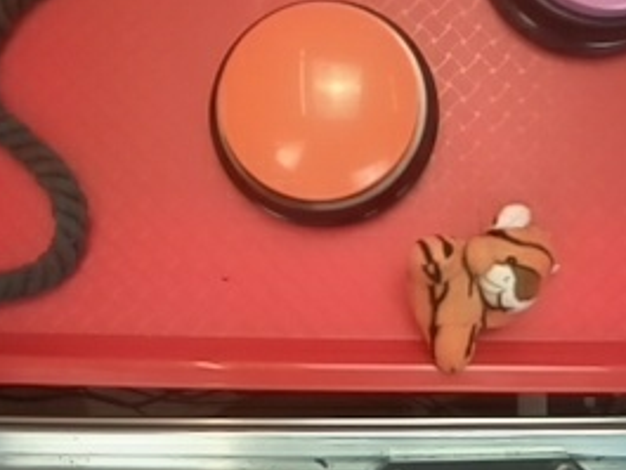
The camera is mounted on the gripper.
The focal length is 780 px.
> Point to the small tiger plush.
(478, 284)
> Pixel (175, 223) is how far from the camera?
32.0 centimeters
> what depth is pixel (565, 93) at
30.6 centimeters
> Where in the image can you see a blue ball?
I can't tell, because I don't see any blue ball.
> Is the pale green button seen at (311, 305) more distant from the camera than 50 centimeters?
There isn't a pale green button in this view.
